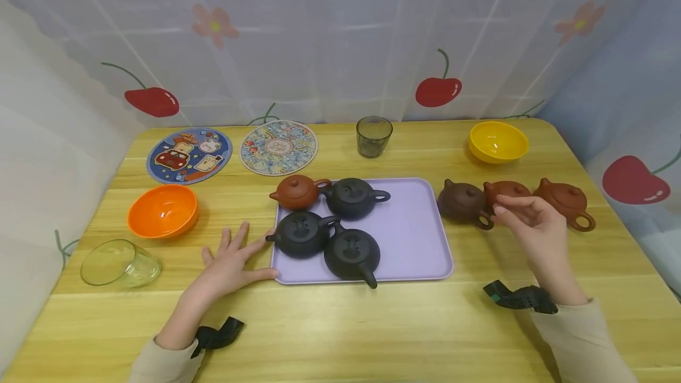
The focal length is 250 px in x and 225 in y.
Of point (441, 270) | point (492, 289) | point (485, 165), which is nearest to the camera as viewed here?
point (492, 289)

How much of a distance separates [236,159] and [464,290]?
20.67 inches

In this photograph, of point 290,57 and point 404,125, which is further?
point 404,125

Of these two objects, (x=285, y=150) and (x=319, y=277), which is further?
(x=285, y=150)

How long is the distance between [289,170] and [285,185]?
98 mm

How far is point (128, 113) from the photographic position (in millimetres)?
552

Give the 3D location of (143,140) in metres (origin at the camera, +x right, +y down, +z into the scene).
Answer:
(-0.460, -0.135, 0.599)

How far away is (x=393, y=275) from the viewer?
423 millimetres

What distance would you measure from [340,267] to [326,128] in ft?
1.23

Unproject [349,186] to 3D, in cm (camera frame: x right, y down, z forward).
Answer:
(2.0, -1.0, 44.7)

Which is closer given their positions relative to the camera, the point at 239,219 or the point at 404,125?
the point at 239,219

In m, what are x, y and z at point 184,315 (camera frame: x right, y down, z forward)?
(-0.194, 0.174, 0.320)

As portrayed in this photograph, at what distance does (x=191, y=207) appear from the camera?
45.6 cm

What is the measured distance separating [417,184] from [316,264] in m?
0.26

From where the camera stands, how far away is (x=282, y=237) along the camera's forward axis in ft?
1.38

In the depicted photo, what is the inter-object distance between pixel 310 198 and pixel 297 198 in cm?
2.5

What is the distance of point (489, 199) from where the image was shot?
17.64 inches

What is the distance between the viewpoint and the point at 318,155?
1.869 ft

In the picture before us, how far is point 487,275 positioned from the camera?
0.42m

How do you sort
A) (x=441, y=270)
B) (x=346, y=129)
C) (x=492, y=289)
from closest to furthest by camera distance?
(x=492, y=289) < (x=441, y=270) < (x=346, y=129)

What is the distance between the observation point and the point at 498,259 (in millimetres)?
434

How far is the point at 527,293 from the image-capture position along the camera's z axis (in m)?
0.33

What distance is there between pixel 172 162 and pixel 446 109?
2.107 ft
